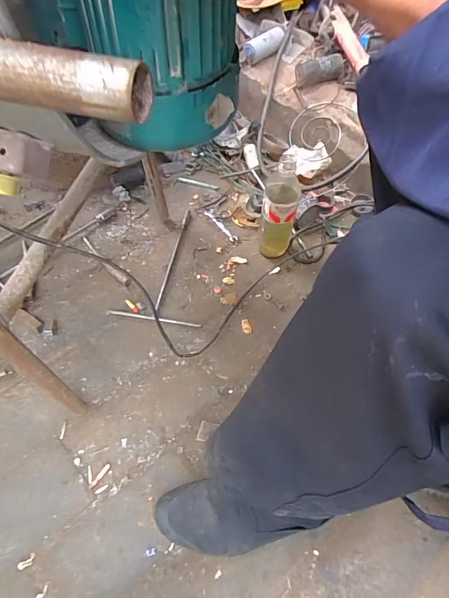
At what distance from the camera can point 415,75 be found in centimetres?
17.0

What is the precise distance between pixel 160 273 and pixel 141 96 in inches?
25.69

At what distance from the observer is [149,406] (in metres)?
0.661

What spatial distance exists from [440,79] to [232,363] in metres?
0.588

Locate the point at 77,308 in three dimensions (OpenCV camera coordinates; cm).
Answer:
(-28.6, 1.8, 77.3)

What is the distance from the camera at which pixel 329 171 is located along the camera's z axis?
0.963m

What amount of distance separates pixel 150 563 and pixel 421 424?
19.15 inches

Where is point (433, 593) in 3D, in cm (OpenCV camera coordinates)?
(28.1, 39.7, 53.5)

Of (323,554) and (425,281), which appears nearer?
(425,281)

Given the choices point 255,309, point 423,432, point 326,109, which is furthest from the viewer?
point 326,109

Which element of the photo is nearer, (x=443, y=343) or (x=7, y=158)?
(x=443, y=343)

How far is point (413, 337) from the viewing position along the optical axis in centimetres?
17.6

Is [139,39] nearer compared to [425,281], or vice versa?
[425,281]

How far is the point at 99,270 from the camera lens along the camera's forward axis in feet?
2.719

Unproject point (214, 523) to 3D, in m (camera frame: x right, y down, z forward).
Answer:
(-0.013, 0.295, 0.523)

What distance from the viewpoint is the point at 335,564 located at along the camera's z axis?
54.7cm

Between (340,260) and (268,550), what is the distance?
508 mm

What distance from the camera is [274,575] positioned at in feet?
1.751

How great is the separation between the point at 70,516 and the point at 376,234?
23.21 inches

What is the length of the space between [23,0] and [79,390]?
0.544 m

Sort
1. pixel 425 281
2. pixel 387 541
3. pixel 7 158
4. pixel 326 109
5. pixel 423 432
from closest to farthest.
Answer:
pixel 425 281 < pixel 423 432 < pixel 7 158 < pixel 387 541 < pixel 326 109

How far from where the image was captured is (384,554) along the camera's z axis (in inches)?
21.93

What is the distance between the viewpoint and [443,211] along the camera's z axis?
0.186 metres
